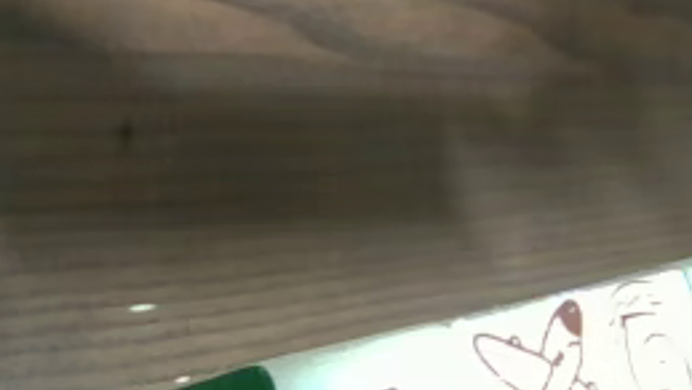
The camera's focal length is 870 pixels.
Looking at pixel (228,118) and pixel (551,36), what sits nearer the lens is pixel (228,118).
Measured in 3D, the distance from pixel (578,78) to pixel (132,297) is sixteen centimetres.
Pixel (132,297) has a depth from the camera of seventeen centimetres.
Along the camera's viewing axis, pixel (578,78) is twenty-seven centimetres out.
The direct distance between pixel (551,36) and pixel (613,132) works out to four centimetres.
